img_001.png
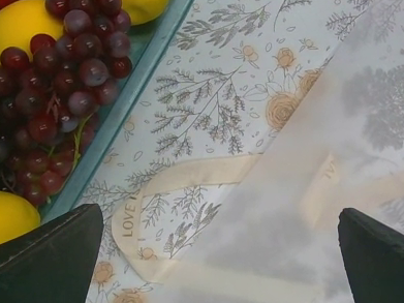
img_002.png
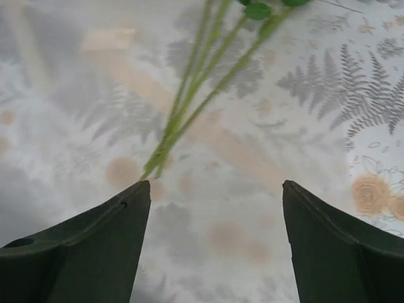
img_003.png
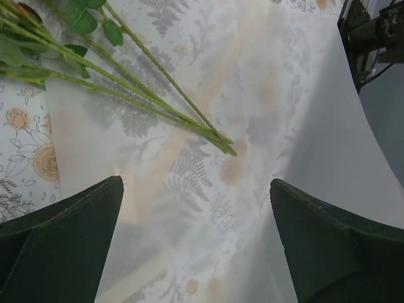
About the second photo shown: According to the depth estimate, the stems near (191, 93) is 0.363 meters from the camera.
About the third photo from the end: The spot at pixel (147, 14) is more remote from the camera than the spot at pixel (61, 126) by 0.050 meters.
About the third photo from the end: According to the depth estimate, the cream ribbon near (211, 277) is 0.384 meters from the camera.
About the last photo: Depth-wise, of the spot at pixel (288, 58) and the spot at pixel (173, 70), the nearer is the spot at pixel (173, 70).
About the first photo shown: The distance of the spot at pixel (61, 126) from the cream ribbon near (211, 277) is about 0.195 meters.
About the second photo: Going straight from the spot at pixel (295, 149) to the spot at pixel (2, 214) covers 0.382 meters.
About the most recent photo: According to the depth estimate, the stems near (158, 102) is 0.317 meters from the camera.
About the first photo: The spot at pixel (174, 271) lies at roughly 0.383 meters from the camera.
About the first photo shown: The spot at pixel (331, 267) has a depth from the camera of 0.392 meters.
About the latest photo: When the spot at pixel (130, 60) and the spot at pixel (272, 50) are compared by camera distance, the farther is the spot at pixel (272, 50).
